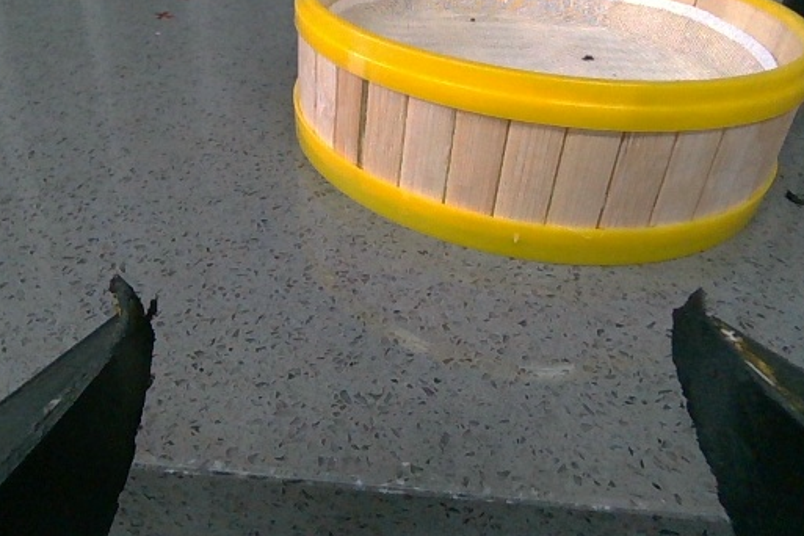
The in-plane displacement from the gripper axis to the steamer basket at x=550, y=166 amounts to 0.056 m to the right and 0.023 m down.
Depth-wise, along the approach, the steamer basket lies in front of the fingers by 0.102 m.
